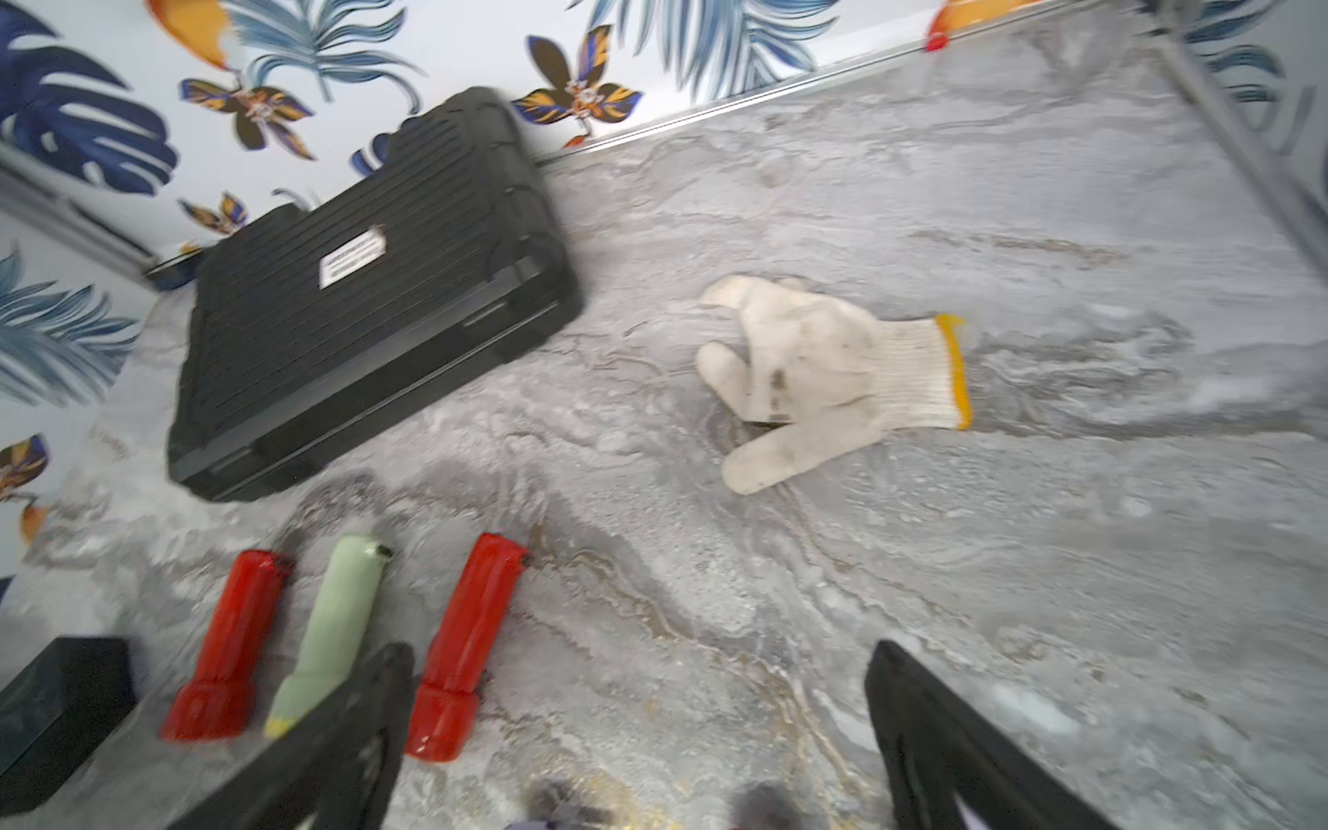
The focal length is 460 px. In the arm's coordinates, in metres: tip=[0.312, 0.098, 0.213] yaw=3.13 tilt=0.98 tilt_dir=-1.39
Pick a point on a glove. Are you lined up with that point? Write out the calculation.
Glove: at (846, 375)
Where the gripper would land if lowered vertically: (742, 674)
Error right in the image ≈ 0.084 m
Error up in the image ≈ 0.160 m
Image right, in the arm's axes = (cos(yaw), sin(yaw)) = (cos(3.13), sin(3.13)) = (-1.000, 0.012)
Image up, in the arm's axes = (-sin(yaw), cos(yaw)) = (-0.012, -1.000)
Move = error right × image right + error up × image up = 0.084 × (-1.000, 0.012) + 0.160 × (-0.012, -1.000) = (-0.086, -0.159) m
Target = tip + move = (0.312, 0.098) + (-0.086, -0.159) = (0.226, -0.061) m
Length of the move = √((-0.086)² + (-0.159)²) = 0.181 m
Lined up (within 0.02 m)? 0.181 ≥ 0.02, so no
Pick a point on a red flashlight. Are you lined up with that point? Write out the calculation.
Red flashlight: at (477, 609)
Where the gripper would land if lowered vertically: (742, 674)
Error right in the image ≈ -0.162 m
Error up in the image ≈ 0.033 m
Image right, in the arm's axes = (cos(yaw), sin(yaw)) = (cos(3.13), sin(3.13)) = (-1.000, 0.012)
Image up, in the arm's axes = (-sin(yaw), cos(yaw)) = (-0.012, -1.000)
Move = error right × image right + error up × image up = -0.162 × (-1.000, 0.012) + 0.033 × (-0.012, -1.000) = (0.162, -0.035) m
Target = tip + move = (0.312, 0.098) + (0.162, -0.035) = (0.474, 0.063) m
Length of the move = √(0.162² + (-0.035)²) = 0.166 m
Lined up (within 0.02 m)? 0.166 ≥ 0.02, so no
